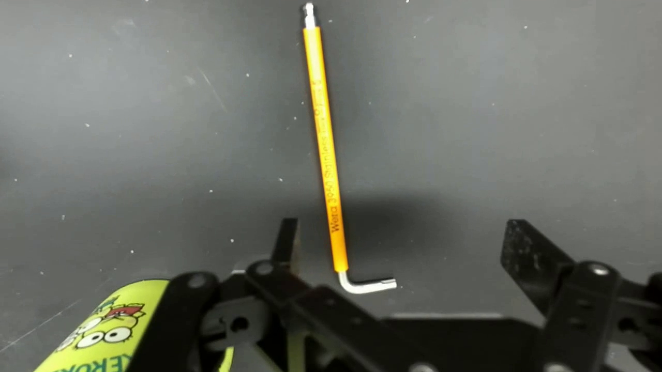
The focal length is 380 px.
measured depth of the surface at (369, 50) = 0.192 m
the surface at (361, 174) z-depth = 0.210 m
the surface at (297, 263) distance to camera = 0.142 m
the surface at (499, 123) camera range = 0.206 m
sensor-to-surface at (479, 339) distance = 0.089 m
the surface at (471, 217) depth estimate = 0.220 m
